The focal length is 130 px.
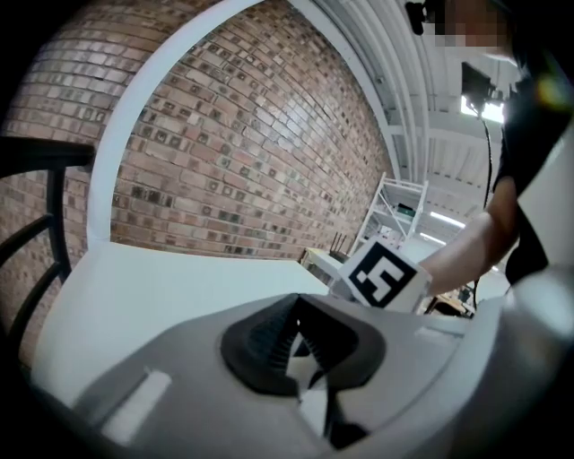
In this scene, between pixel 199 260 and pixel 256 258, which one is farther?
pixel 256 258

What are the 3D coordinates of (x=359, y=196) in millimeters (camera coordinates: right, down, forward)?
(756, -327, 1344)

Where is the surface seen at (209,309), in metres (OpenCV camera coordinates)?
(-0.158, 0.165, 0.220)

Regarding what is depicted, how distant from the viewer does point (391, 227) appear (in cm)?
177.8

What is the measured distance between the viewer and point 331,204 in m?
1.105

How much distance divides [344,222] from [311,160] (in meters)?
0.780

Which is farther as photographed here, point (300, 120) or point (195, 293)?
point (300, 120)

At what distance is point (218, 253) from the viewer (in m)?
0.674

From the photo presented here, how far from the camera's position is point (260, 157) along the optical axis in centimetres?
63.5

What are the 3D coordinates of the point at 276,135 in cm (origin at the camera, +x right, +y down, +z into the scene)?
(-6.6, -48.6, 63.6)

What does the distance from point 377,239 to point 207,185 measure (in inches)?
25.39

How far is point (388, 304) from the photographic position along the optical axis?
0.300 ft

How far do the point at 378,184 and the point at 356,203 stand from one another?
0.577 metres

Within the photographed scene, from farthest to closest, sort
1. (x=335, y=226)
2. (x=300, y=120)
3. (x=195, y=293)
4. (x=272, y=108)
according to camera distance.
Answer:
1. (x=335, y=226)
2. (x=300, y=120)
3. (x=272, y=108)
4. (x=195, y=293)

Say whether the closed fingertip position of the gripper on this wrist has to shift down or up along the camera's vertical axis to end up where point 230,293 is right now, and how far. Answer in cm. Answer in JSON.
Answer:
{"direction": "down", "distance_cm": 10.7}

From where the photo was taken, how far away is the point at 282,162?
2.352 feet

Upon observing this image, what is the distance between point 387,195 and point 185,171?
88.69 inches

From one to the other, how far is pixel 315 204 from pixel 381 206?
3.656ft

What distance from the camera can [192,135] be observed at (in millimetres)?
418

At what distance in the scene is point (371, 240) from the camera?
0.428 ft

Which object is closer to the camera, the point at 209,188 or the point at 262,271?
the point at 262,271

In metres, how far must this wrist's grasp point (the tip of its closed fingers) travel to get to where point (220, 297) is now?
0.250

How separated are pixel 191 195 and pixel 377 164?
1.827m

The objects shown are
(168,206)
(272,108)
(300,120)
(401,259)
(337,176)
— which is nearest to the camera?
(401,259)

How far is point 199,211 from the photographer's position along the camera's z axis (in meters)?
0.550

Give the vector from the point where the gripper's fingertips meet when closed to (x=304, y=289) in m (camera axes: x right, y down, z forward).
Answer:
(0.047, 0.169, 0.343)

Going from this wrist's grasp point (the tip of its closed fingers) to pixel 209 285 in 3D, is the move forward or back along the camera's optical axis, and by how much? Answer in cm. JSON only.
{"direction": "forward", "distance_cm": 17.4}
